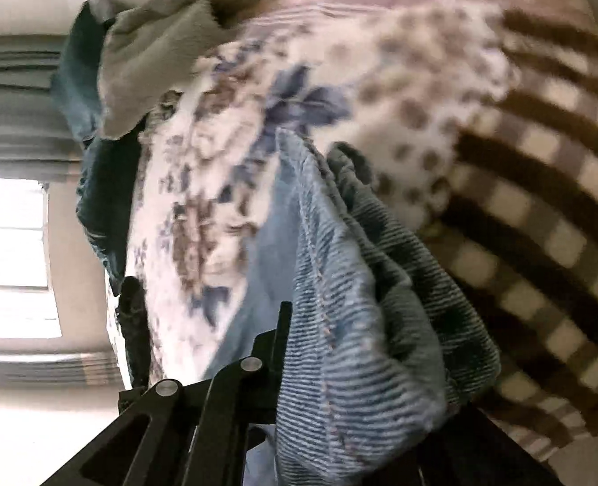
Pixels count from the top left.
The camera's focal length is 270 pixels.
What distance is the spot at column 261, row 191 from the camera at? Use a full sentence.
The spot at column 261, row 191 sits 0.225 metres from the camera.
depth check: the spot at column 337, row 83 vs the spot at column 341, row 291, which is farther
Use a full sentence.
Of the spot at column 337, row 83 and the spot at column 341, row 291, the camera is farther from the spot at column 337, row 83.
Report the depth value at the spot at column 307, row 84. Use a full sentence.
Measured from the camera, the spot at column 307, row 84 is 0.192 metres away.
